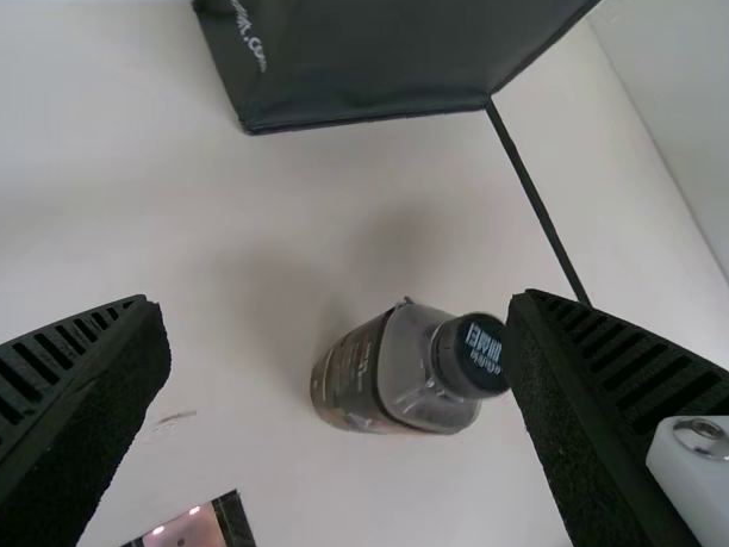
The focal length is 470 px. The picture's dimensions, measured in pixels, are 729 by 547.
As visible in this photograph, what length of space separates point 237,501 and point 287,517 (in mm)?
35

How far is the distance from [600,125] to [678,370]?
2.074 feet

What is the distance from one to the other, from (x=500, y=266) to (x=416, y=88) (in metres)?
0.188

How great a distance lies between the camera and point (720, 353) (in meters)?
0.585

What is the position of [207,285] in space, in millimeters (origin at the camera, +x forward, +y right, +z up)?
(327, -110, -8)

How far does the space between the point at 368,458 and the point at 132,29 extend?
375mm

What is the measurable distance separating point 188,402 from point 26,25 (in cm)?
28.8

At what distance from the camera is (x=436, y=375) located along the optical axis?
0.709 ft

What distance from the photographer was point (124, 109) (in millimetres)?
338

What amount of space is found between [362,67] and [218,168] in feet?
0.455

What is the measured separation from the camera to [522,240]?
1.570ft

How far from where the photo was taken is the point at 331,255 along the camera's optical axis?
0.377 meters

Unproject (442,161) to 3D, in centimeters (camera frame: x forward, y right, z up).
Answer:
(46.2, 7.8, 11.2)

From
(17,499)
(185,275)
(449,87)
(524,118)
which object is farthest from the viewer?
(524,118)

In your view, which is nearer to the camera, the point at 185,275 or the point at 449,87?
the point at 185,275

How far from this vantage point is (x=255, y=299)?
0.339 metres

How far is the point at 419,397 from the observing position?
22.7 cm

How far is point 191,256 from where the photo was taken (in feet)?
1.075

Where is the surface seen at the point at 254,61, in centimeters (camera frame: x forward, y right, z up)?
(34.5, -8.3, 15.9)

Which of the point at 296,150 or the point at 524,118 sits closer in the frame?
the point at 296,150

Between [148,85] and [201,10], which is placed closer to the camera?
[148,85]

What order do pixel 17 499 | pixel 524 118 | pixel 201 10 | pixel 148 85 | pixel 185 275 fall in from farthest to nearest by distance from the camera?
pixel 524 118, pixel 201 10, pixel 148 85, pixel 185 275, pixel 17 499

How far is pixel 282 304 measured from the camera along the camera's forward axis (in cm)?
34.7
